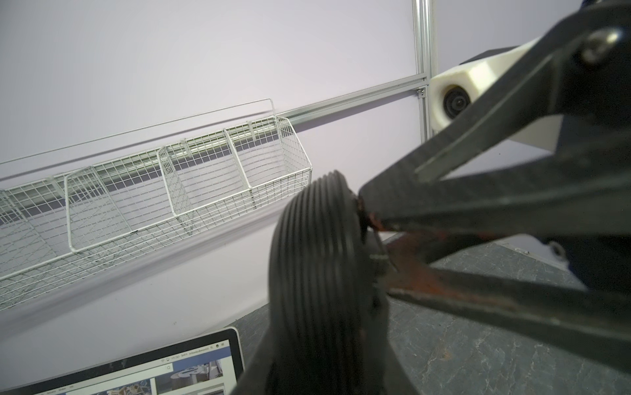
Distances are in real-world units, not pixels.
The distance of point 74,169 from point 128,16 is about 25.4 centimetres.
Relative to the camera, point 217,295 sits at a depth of 54.4 centimetres.
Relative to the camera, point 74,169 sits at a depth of 37.7 centimetres.
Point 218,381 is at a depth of 26.3 centimetres.
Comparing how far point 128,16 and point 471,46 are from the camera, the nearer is point 128,16.
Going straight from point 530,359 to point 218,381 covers 43.5 centimetres.
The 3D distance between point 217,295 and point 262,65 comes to 50.7 centimetres.
